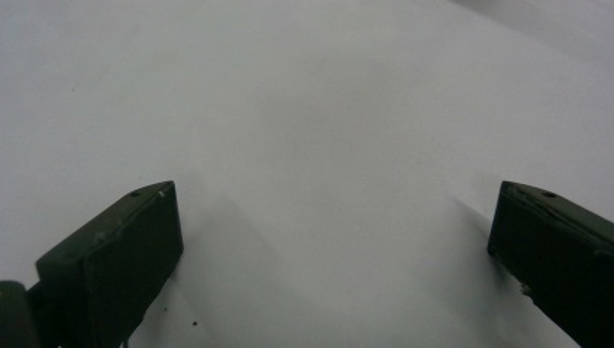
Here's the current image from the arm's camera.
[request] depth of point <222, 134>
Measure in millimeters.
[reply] about 114 millimeters
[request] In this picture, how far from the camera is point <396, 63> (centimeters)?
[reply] about 12.9 centimeters
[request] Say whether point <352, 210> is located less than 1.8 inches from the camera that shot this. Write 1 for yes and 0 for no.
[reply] 0
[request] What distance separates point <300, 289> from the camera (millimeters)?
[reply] about 90 millimeters
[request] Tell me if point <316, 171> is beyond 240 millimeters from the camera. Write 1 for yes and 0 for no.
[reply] 0
